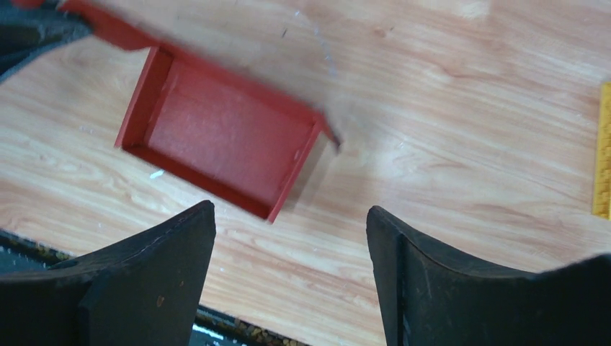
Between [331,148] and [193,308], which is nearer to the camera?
[193,308]

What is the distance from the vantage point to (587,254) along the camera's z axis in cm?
23.2

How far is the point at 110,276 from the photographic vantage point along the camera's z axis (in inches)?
2.73

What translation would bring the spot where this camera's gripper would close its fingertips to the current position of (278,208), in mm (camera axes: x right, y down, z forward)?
(-13, 11, 93)

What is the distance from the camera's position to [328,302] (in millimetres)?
261

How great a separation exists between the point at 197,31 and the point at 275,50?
0.213 feet

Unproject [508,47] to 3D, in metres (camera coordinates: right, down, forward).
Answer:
(0.147, -0.088, 0.218)

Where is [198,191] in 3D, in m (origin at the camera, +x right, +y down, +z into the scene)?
(-0.087, 0.017, 0.260)

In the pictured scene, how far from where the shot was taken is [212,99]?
24.8 cm

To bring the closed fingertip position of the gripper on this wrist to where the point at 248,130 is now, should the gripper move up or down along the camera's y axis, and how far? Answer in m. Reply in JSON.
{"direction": "up", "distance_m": 0.050}

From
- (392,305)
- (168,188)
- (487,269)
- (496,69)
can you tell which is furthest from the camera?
(168,188)

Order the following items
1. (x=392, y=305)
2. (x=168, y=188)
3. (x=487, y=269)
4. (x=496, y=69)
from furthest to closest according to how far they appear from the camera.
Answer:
(x=168, y=188)
(x=496, y=69)
(x=392, y=305)
(x=487, y=269)

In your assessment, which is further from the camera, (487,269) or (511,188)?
(511,188)

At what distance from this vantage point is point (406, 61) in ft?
0.745

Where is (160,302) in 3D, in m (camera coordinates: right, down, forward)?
(-0.043, 0.040, 0.093)

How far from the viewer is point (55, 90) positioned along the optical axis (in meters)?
0.262

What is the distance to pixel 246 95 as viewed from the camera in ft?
0.797

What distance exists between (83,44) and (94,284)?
0.267 metres

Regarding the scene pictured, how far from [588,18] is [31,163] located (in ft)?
1.491

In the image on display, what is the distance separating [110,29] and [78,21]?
2.1 centimetres

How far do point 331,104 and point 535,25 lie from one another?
152 millimetres

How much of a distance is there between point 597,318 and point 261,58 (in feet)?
0.781

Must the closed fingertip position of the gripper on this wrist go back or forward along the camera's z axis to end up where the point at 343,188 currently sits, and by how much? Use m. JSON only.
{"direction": "forward", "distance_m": 0.097}

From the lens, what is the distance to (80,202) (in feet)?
0.902

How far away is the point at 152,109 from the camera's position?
249mm

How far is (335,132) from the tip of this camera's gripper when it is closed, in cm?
10.8

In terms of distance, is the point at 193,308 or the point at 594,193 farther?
the point at 594,193
